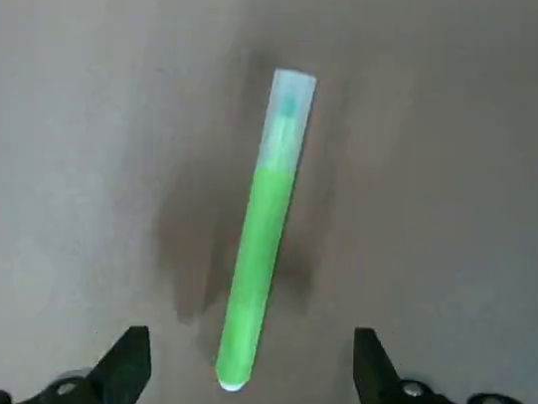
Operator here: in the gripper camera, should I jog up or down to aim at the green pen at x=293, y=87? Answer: Up
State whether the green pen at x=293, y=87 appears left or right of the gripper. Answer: Right
